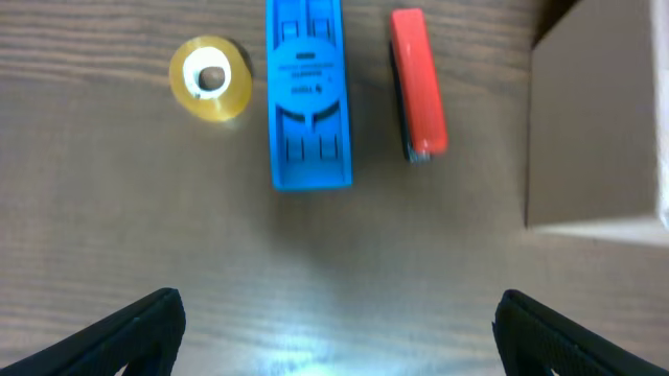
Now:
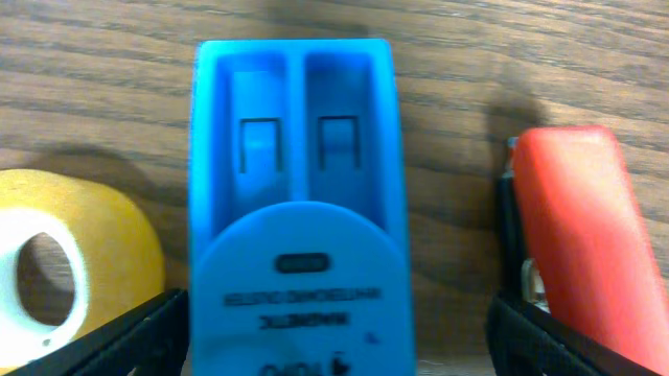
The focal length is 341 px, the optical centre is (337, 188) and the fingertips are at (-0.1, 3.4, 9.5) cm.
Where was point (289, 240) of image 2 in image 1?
[300, 48]
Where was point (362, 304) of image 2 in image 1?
[326, 68]
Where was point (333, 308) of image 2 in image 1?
[316, 69]
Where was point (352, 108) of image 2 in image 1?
[326, 15]
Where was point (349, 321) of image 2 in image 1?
[321, 73]
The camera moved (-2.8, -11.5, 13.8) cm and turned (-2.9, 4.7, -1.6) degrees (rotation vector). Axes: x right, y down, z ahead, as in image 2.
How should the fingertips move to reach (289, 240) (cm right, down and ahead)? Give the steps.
Same point in image 1: (300, 48)
Lens distortion: small
With the camera's turn undone = (300, 48) rotated by (2.9, -4.7, 1.6) degrees = (275, 24)
Shift in y = 24 - 240 = -216 px
Pixels from centre = 24 - 188 = -164 px
Depth = (focal length * move down - pixels from centre * move ahead) / shift = (341 * (-11.5) - (-164) * 13.8) / (-216) = (-3921.5 - (-2263.2)) / (-216) = -1658.3 / (-216) = 7.7 cm
Right of the camera = (x - centre x) * depth / focal length = (289 - 337) * 7.7 / 341 = -1.1 cm
Down from the camera = (y - centre y) * depth / focal length = (240 - 188) * 7.7 / 341 = 1.2 cm
From the fingertips = (right, down, depth) - fingertips = (-1.1, 1.2, 7.7) - (-0.1, 3.4, 9.5) = (-1.0, -2.2, -1.8) cm
If I closed now, would that point be between the fingertips? no
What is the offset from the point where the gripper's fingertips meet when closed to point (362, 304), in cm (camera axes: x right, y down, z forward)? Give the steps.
Same point in image 1: (326, 68)
Lens distortion: small
With the camera's turn undone = (326, 68) rotated by (2.9, -4.7, 1.6) degrees = (301, 47)
Shift in y = 47 - 304 = -257 px
Pixels from centre = 47 - 188 = -141 px
Depth = (focal length * move down - pixels from centre * move ahead) / shift = (341 * (-11.5) - (-141) * 13.8) / (-257) = (-3921.5 - (-1945.8)) / (-257) = -1975.7 / (-257) = 7.7 cm
Right of the camera = (x - centre x) * depth / focal length = (362 - 337) * 7.7 / 341 = 0.6 cm
Down from the camera = (y - centre y) * depth / focal length = (304 - 188) * 7.7 / 341 = 2.6 cm
From the fingertips = (right, down, depth) - fingertips = (0.6, 2.6, 7.7) - (-0.1, 3.4, 9.5) = (0.7, -0.8, -1.8) cm
If I closed now, would that point be between the fingertips? maybe
